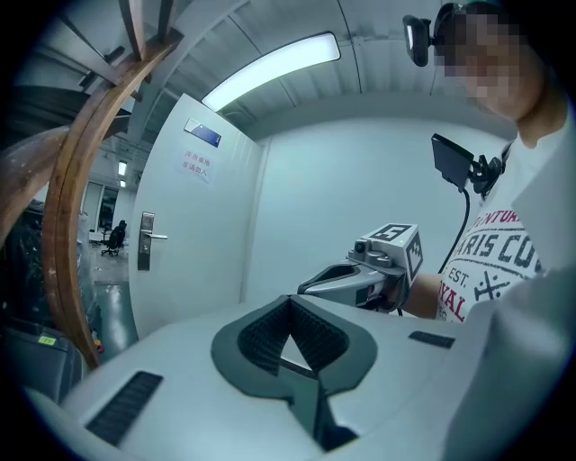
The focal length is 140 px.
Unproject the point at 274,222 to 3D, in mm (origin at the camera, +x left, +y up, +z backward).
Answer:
(113, 69, -1110)

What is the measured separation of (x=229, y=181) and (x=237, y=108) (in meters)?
1.024

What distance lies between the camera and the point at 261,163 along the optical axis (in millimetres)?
1237

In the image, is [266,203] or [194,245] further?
[266,203]

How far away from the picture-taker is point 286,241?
1052 mm

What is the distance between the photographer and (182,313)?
739mm

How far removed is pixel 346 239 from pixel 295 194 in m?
0.516

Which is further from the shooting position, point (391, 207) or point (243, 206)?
point (243, 206)

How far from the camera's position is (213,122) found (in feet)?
2.673

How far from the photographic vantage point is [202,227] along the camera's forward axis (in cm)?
87.2

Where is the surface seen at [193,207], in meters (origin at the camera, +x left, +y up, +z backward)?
(0.647, 0.161, -0.804)

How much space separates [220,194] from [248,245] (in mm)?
505

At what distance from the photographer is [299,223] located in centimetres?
102.0

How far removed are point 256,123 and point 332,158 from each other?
1117mm

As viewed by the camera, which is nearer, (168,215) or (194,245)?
(168,215)

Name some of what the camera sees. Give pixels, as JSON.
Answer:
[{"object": "door lock", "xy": [145, 242]}]

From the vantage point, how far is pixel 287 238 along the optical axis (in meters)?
1.052

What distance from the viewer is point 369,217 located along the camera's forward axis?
2.681ft
